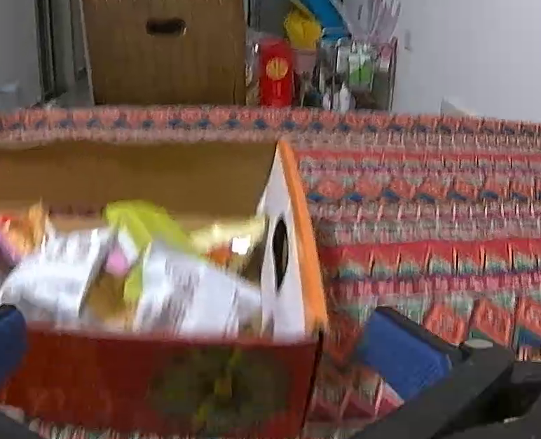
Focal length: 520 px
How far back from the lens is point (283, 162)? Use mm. 356
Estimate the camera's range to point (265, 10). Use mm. 2890
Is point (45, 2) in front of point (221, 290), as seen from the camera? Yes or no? No.
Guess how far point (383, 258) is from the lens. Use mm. 381
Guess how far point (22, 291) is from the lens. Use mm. 232
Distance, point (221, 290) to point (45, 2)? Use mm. 3713
